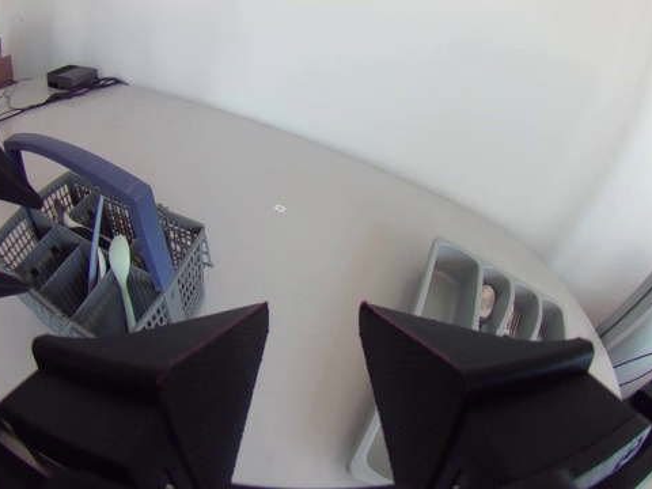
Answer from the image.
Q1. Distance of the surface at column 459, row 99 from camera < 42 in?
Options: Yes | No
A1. Yes

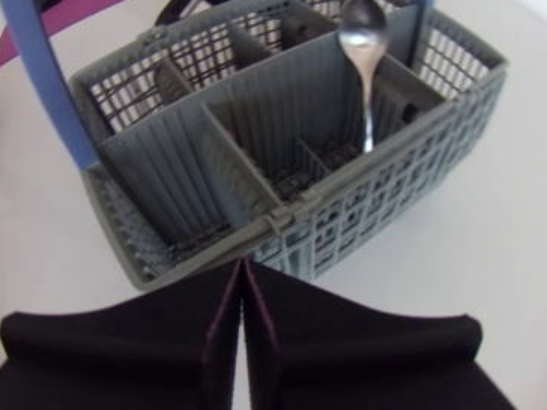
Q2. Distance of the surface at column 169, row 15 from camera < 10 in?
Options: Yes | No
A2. Yes

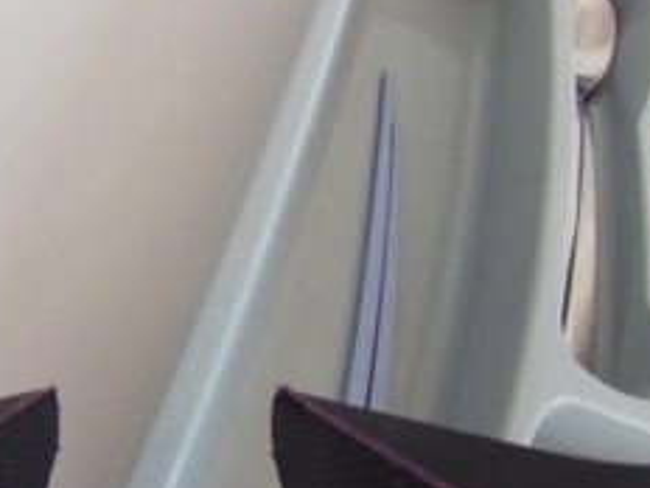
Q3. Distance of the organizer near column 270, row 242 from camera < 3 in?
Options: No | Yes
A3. No

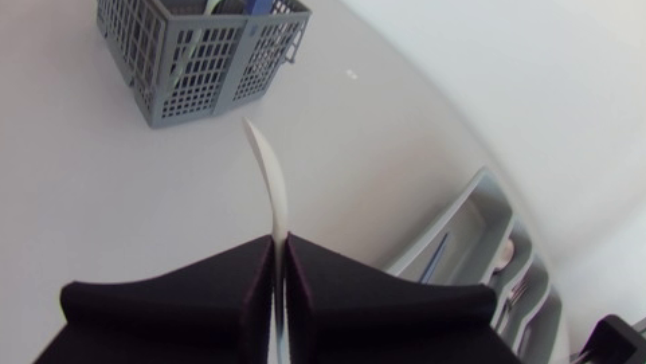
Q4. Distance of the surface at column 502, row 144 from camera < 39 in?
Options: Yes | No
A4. Yes

